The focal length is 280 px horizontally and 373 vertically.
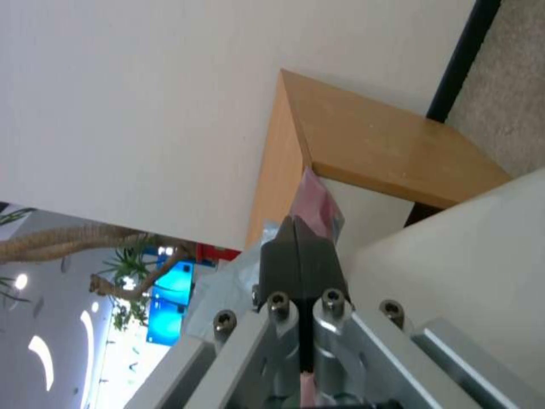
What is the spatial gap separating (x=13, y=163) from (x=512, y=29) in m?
1.161

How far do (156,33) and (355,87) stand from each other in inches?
18.04

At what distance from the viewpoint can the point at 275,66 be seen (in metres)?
0.633

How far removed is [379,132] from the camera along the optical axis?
19.21 inches

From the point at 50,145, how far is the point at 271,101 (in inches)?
21.11

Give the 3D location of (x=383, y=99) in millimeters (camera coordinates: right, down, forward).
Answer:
(279, -200, 695)

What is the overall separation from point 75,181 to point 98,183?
56mm

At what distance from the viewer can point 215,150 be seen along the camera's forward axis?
2.304ft

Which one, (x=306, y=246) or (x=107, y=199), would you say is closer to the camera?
(x=306, y=246)

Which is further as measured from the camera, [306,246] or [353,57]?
[353,57]

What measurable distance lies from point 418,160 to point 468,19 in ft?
1.316

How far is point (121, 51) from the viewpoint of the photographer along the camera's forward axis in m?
0.589

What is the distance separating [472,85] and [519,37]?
10.5 cm

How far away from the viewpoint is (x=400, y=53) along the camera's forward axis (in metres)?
0.653

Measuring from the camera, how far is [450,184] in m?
0.411

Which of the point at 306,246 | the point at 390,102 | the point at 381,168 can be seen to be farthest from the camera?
the point at 390,102

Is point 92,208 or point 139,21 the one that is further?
point 92,208

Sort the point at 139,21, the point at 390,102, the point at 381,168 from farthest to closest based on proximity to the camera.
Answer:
1. the point at 390,102
2. the point at 139,21
3. the point at 381,168

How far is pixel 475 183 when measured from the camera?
0.448m

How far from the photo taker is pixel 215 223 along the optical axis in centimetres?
79.4

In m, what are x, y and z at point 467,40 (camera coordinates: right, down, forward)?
(0.464, -0.295, 0.651)

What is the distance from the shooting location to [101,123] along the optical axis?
0.647 meters

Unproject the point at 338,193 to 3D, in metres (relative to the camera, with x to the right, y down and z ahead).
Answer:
(0.086, -0.011, 0.359)
